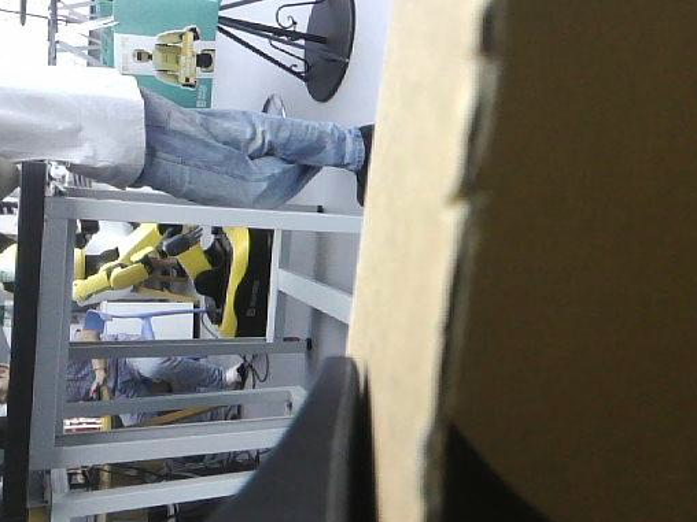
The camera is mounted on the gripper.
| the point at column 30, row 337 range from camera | 4.7 ft |
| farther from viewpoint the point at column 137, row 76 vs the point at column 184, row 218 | the point at column 137, row 76 |
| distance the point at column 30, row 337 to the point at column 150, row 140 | 2.4 ft |
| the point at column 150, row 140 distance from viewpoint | 6.4 ft |
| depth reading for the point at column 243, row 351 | 10.0 ft |
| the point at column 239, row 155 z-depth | 6.9 ft |
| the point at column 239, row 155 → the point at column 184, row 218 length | 1.7 ft |
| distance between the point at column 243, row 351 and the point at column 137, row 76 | 4.3 ft |
